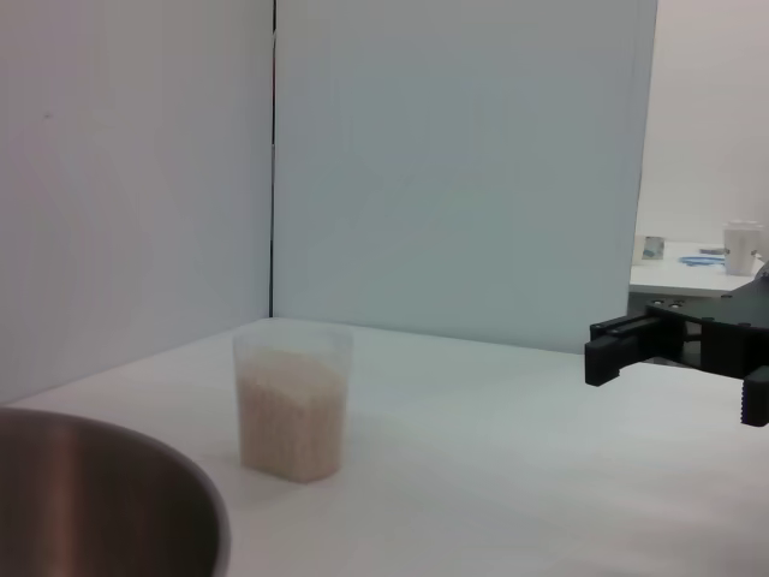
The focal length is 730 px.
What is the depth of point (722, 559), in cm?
34.8
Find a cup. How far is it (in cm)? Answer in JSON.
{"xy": [292, 363], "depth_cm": 41.3}
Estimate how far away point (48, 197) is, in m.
0.539
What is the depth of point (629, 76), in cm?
69.1
